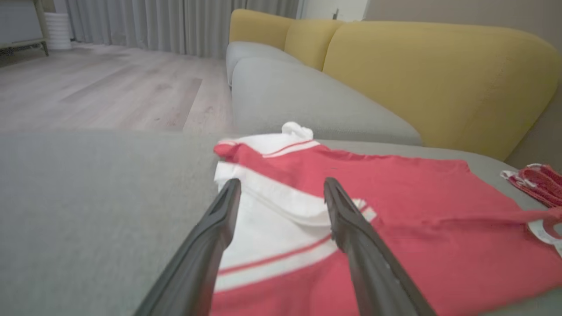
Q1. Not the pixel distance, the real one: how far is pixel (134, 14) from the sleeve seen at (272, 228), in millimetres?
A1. approx 3897 mm

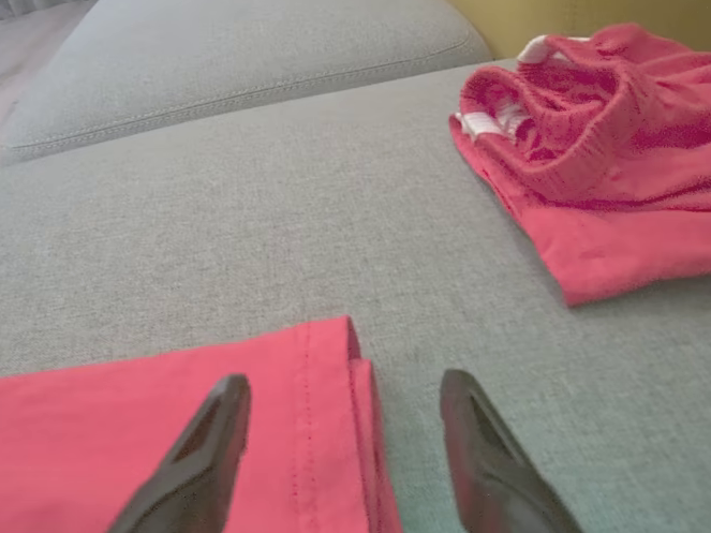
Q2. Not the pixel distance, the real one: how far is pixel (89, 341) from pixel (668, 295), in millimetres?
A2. approx 217 mm

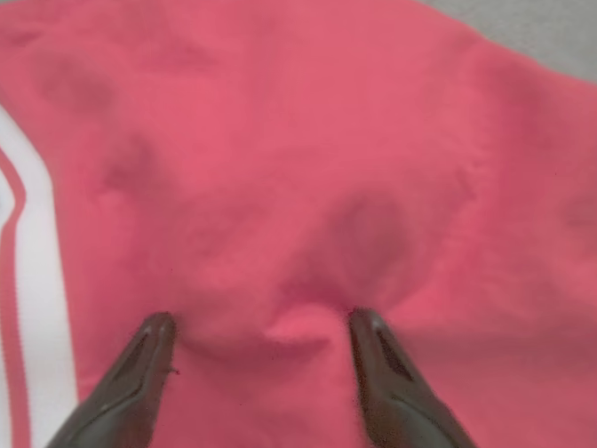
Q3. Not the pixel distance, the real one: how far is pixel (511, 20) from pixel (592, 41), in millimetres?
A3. approx 36 mm

